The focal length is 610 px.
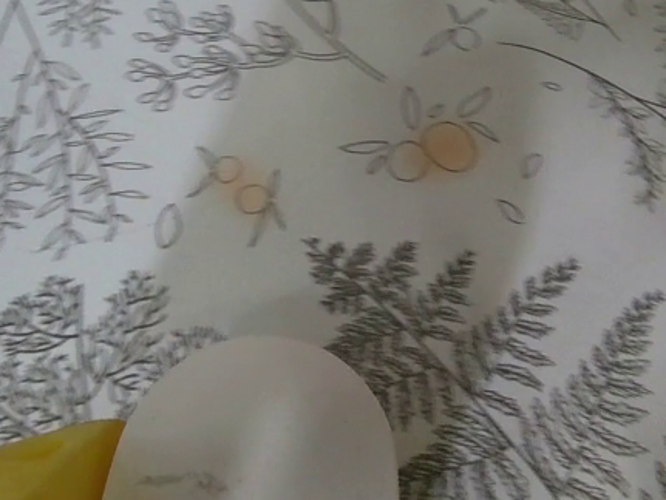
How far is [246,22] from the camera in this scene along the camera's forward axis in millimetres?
144

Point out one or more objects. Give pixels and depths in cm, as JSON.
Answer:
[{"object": "white case", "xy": [251, 466], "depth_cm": 8.6}]

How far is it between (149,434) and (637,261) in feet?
0.313

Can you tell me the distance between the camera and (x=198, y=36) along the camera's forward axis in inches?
5.62

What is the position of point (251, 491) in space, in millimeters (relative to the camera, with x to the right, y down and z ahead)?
(-11, 33, 85)

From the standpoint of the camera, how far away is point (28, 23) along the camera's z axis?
0.146 meters

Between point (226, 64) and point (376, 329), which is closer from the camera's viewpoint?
point (376, 329)

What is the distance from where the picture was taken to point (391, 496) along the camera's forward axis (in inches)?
3.54

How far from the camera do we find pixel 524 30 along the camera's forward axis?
14.0cm

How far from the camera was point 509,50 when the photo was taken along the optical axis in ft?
0.451

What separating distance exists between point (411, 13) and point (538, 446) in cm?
10.1

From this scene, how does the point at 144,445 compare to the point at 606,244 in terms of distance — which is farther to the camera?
the point at 606,244

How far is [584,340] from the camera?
4.45 inches

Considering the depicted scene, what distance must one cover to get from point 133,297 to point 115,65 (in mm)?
56

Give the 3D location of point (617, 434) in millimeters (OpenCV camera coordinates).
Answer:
(52, 34, 107)

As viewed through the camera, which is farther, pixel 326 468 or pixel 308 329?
pixel 308 329

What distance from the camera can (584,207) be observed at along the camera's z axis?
12.3cm

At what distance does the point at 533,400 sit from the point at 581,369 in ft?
0.037
